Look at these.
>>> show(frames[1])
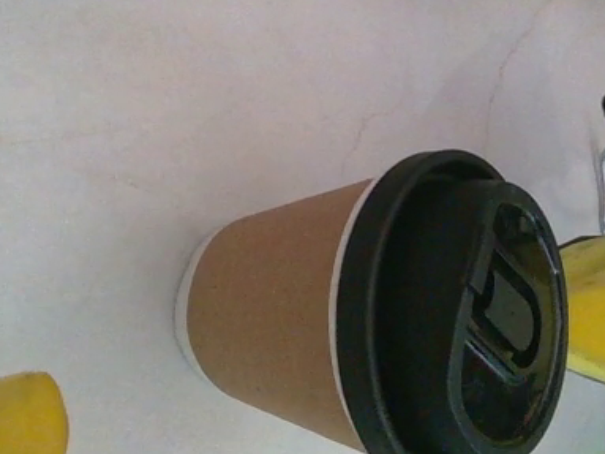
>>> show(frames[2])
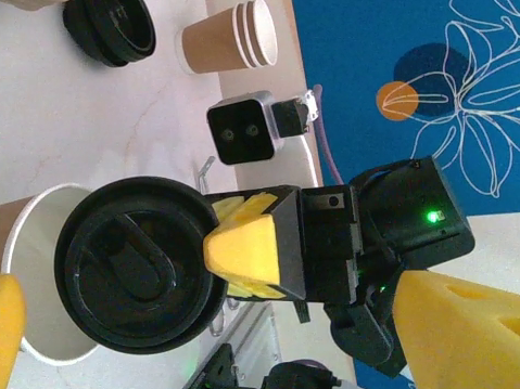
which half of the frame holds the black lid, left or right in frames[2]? left
